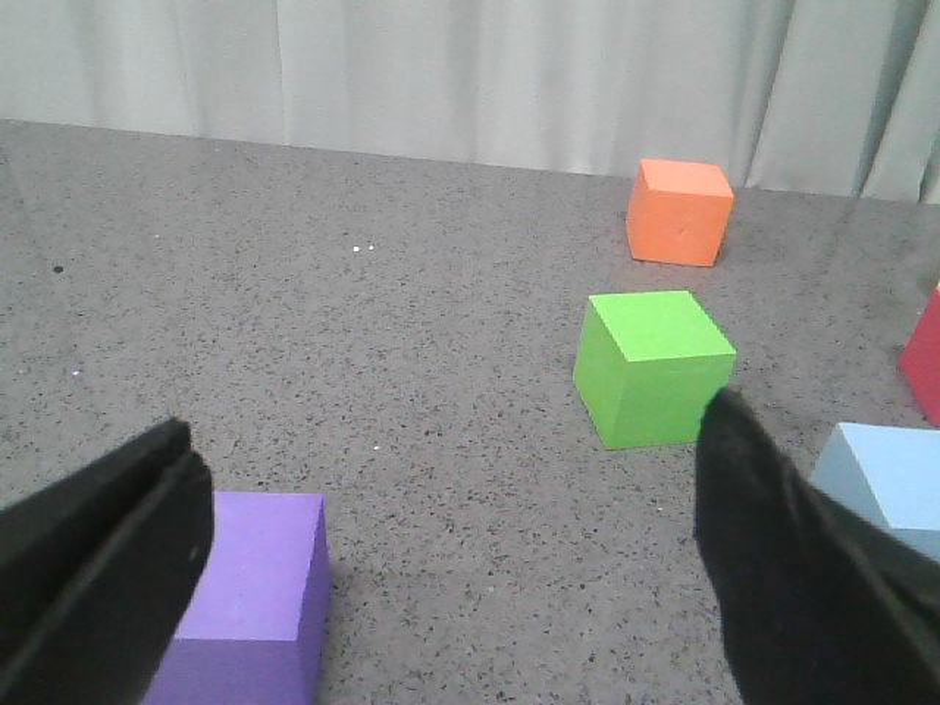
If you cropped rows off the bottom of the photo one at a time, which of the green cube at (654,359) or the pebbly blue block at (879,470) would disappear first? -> the pebbly blue block
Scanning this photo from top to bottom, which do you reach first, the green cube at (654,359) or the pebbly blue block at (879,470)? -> the green cube
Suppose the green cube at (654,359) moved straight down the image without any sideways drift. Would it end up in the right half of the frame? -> yes
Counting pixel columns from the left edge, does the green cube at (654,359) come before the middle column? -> no
